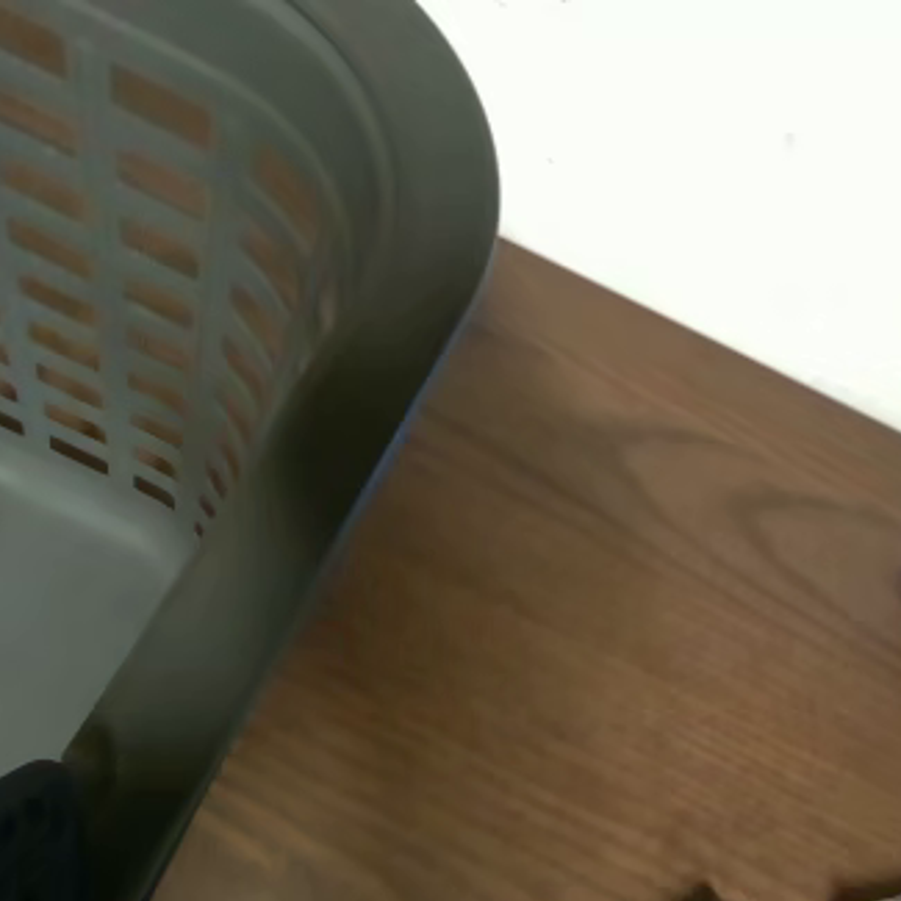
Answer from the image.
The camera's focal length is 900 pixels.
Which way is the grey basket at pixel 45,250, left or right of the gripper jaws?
left
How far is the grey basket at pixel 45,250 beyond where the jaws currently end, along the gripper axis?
19.1 cm
